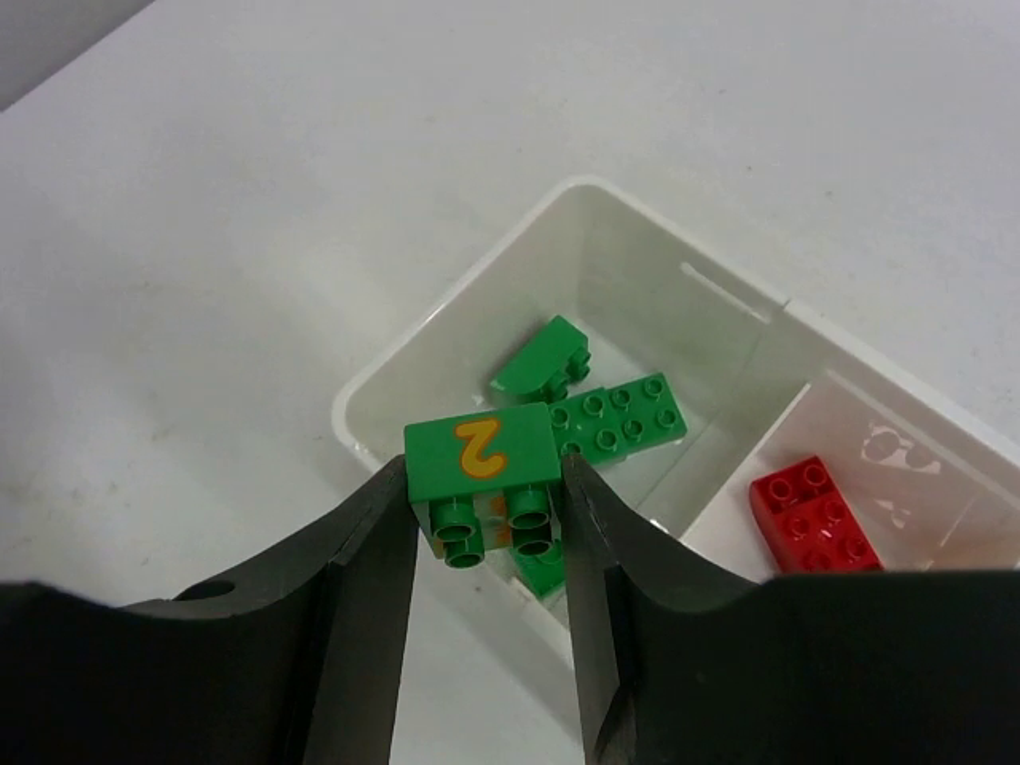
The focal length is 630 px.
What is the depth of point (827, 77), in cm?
37.1
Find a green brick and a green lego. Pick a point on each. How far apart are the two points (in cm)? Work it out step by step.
Green brick: pixel (646, 407), depth ≈ 28.8 cm
Green lego: pixel (553, 359), depth ≈ 28.3 cm
Gap across the image ≈ 4.8 cm
Depth gap = 28.8 - 28.3 = 0.5 cm
Distance = √(gap across the image² + depth gap²) = √(4.8² + 0.5²) = 4.8 cm
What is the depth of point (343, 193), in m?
0.372
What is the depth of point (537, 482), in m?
0.127
